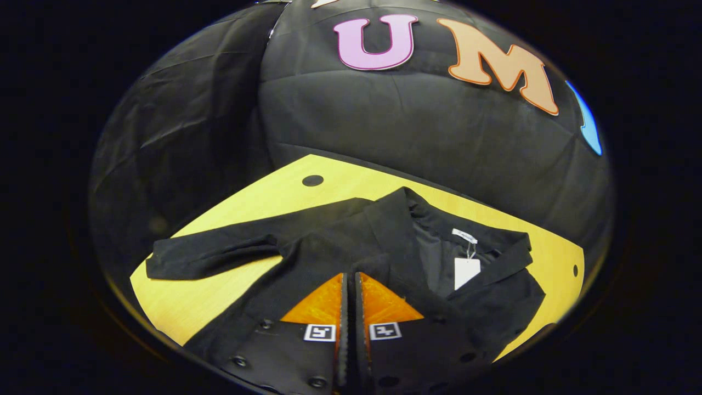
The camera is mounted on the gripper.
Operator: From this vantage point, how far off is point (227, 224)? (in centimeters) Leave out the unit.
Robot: 28.1
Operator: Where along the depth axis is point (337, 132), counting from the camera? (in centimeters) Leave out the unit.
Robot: 60.2
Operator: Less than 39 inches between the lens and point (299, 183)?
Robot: yes
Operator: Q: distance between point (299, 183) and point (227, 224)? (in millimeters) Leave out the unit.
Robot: 196
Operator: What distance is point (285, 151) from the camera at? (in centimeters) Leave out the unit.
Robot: 78.4
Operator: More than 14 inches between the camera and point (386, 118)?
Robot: yes
